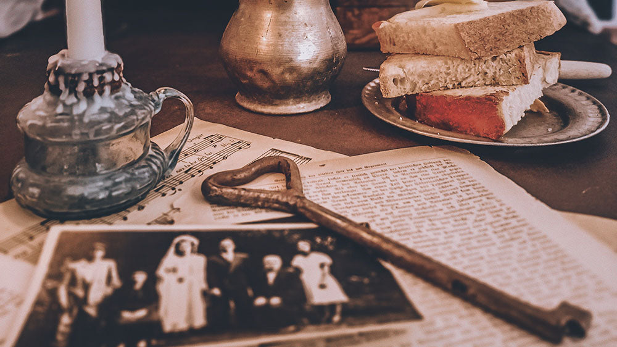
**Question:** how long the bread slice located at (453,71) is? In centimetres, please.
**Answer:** 9.8

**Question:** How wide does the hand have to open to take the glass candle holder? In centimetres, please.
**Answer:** 8.0

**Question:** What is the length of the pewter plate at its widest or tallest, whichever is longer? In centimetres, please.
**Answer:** 15.4

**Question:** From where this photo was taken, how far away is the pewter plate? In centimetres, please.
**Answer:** 41.1

